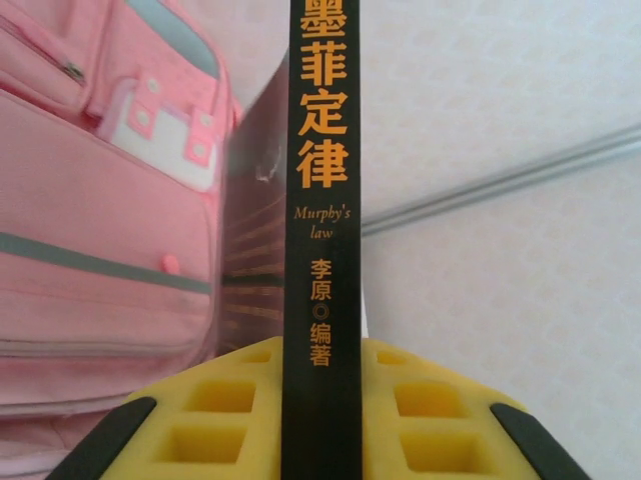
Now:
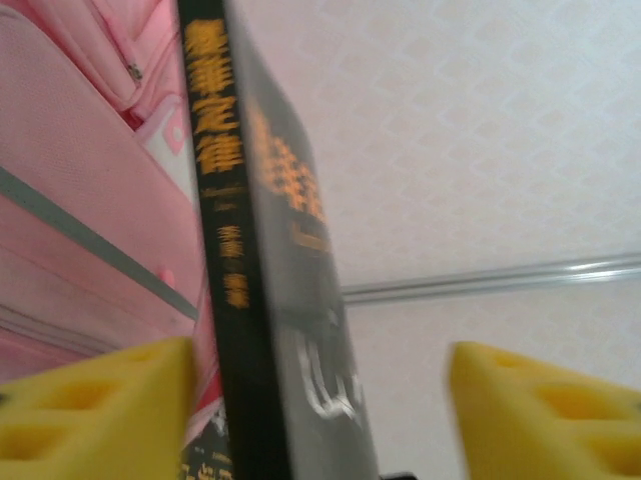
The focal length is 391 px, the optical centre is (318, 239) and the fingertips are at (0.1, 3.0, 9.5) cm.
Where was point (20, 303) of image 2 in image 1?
[15, 331]
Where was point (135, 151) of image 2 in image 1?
[98, 152]
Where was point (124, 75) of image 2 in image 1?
[61, 78]
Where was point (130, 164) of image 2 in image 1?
[96, 167]
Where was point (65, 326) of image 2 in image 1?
[67, 339]
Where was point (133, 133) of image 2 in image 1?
[91, 134]
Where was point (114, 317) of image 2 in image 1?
[115, 315]
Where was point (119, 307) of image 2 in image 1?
[117, 305]
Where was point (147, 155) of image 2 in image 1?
[113, 150]
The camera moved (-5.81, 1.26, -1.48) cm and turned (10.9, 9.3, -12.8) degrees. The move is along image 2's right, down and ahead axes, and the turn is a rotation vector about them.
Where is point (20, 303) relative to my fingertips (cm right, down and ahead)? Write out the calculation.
Same point in image 1: (15, 331)
Lens distortion: small
With the camera's turn undone = (15, 331) rotated by (-10.9, -9.3, 12.8) degrees = (-150, 341)
Shift in x = -150 - 20 = -170 px
Pixels from centre = -150 - 318 = -468 px
Depth = (focal length * move right - pixels from centre * move ahead) / shift = (391 * (-5.81) - (-468) * (-1.48)) / (-170) = (-2271.71 - 692.64) / (-170) = -2964.35 / (-170) = 17.4 cm
Right of the camera = (x - centre x) * depth / focal length = (20 - 318) * 17.4 / 391 = -13.3 cm
Down from the camera = (y - centre y) * depth / focal length = (303 - 239) * 17.4 / 391 = 2.8 cm
Offset = (right, down, depth) - fingertips = (-13.3, 2.8, 17.4) - (0.1, 3.0, 9.5) = (-13.4, -0.2, 7.9) cm
Between the fingers? no
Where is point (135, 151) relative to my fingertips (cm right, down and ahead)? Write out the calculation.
Same point in image 1: (98, 152)
Lens distortion: small
With the camera's turn undone = (98, 152) rotated by (-10.9, -9.3, 12.8) degrees = (36, 165)
Shift in x = 36 - 135 = -99 px
Pixels from centre = 36 - 318 = -282 px
Depth = (focal length * move right - pixels from centre * move ahead) / shift = (391 * (-5.81) - (-282) * (-1.48)) / (-99) = (-2271.71 - 417.36) / (-99) = -2689.07 / (-99) = 27.2 cm
Right of the camera = (x - centre x) * depth / focal length = (135 - 318) * 27.2 / 391 = -12.7 cm
Down from the camera = (y - centre y) * depth / focal length = (151 - 239) * 27.2 / 391 = -6.1 cm
Offset = (right, down, depth) - fingertips = (-12.7, -6.1, 27.2) - (0.1, 3.0, 9.5) = (-12.8, -9.1, 17.7) cm
Between the fingers? no
